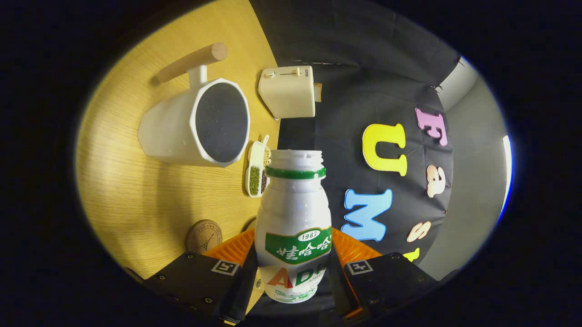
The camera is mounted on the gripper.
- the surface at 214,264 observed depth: 61 mm
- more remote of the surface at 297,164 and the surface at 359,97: the surface at 359,97
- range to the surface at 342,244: 99 mm
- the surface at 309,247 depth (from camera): 81 mm
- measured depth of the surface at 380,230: 630 mm
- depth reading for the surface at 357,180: 662 mm
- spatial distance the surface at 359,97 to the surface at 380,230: 828 mm
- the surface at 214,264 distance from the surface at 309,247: 60 mm
